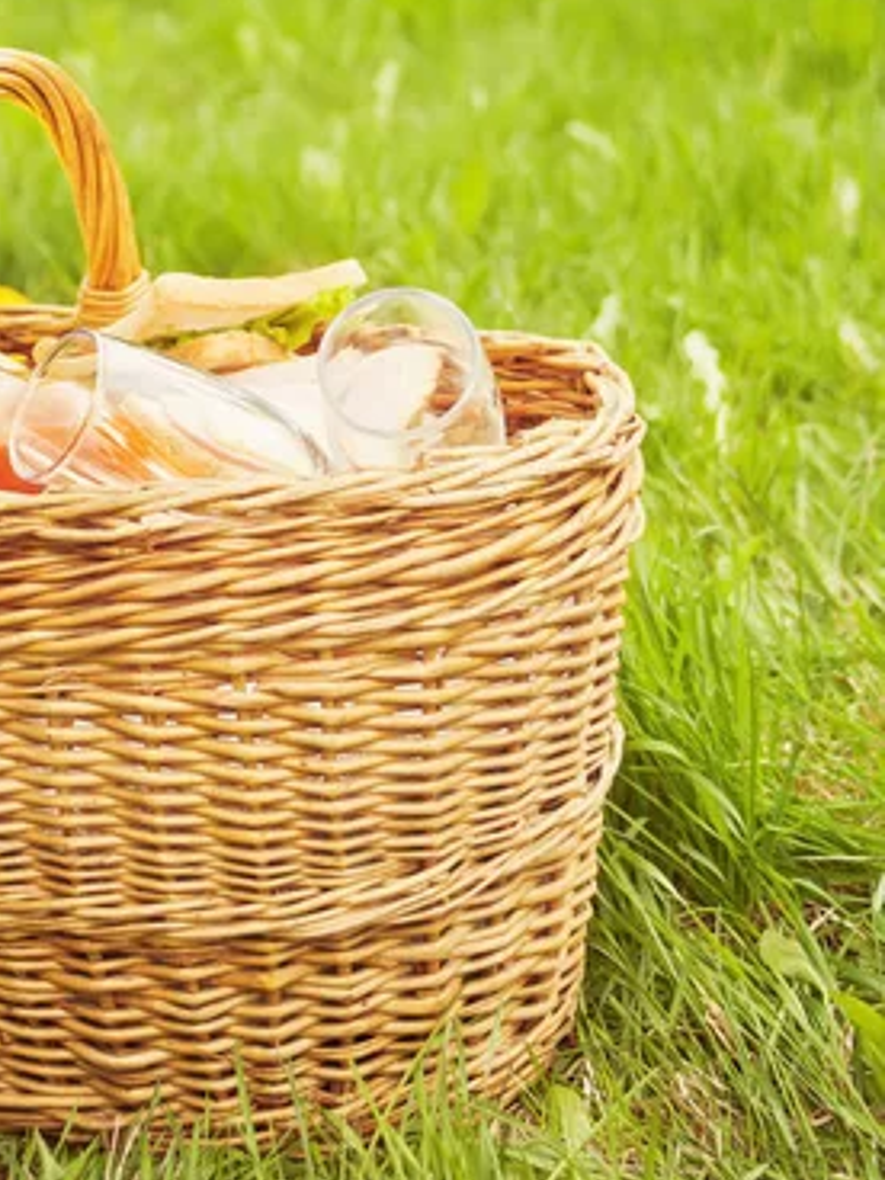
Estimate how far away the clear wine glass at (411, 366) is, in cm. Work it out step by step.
Opposite edges: (318, 377), (494, 377)
Physical size ≈ 6.0 cm
Apparent size = 494 - 318 = 176 px
Focal length ≈ 5510 px
Depth = focal length · physical size / apparent size = 5510 · 6.0 / 176 = 187.8 cm
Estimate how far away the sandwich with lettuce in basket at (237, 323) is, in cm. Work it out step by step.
Opposite edges: (110, 328), (339, 311)
Physical size ≈ 8.5 cm
Apparent size = √((339 - 110)² + (328 - 311)²) = 230 px
Depth = focal length · physical size / apparent size = 5510 · 8.5 / 230 = 203.6 cm
